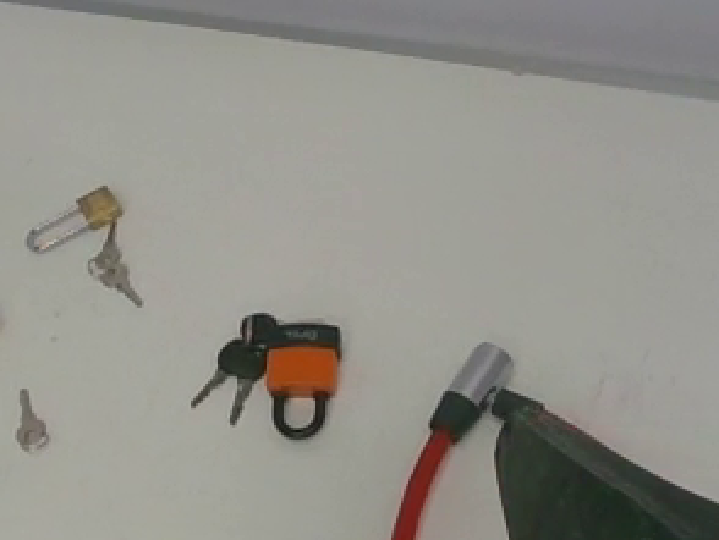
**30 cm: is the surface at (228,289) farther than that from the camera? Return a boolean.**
true

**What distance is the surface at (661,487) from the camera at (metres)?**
0.113 m

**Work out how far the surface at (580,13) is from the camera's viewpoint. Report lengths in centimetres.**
71.5 cm

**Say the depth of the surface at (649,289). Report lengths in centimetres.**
60.2 cm

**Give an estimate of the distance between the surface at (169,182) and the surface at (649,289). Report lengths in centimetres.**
34.3 cm

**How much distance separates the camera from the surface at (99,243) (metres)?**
0.682 m

